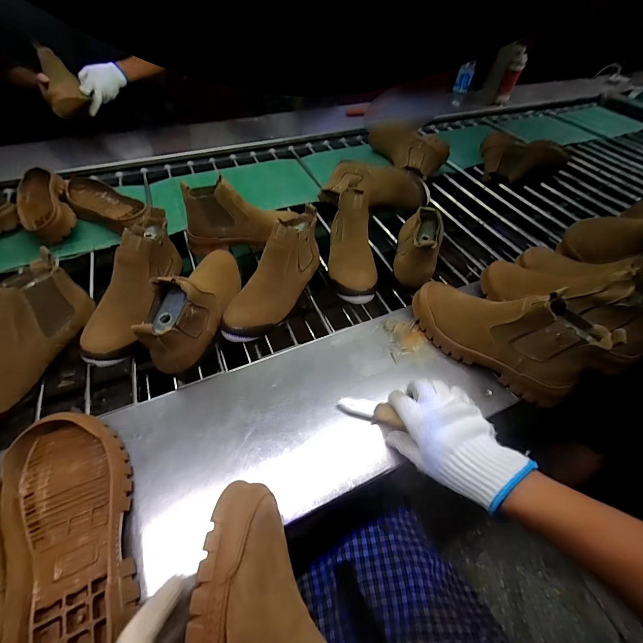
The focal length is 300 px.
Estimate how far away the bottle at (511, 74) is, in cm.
126.4
